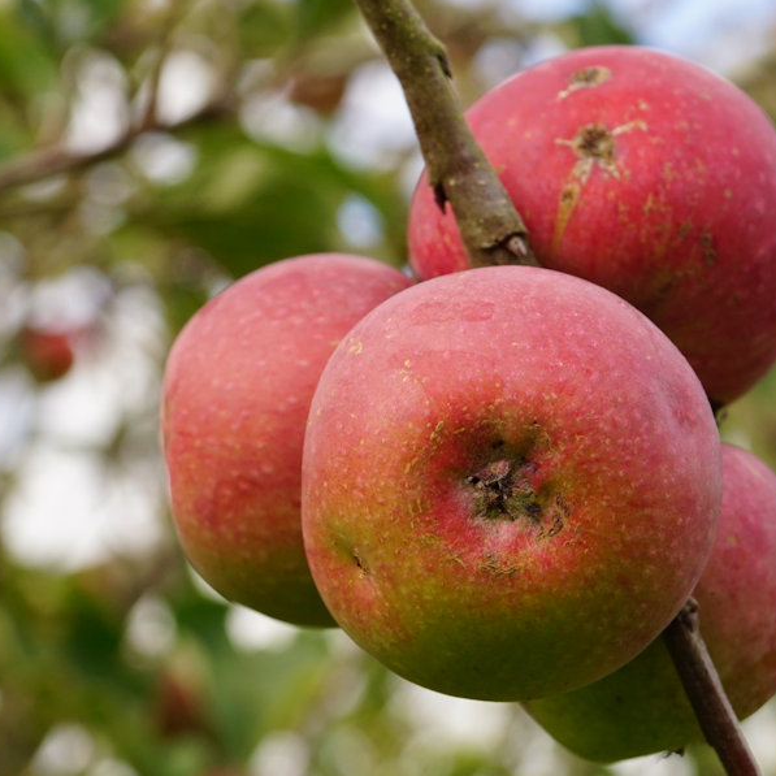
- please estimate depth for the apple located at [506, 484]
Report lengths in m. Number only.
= 0.335
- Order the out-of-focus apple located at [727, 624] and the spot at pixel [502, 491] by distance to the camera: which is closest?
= spot at pixel [502, 491]
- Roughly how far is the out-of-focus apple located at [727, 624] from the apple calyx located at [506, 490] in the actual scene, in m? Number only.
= 0.076
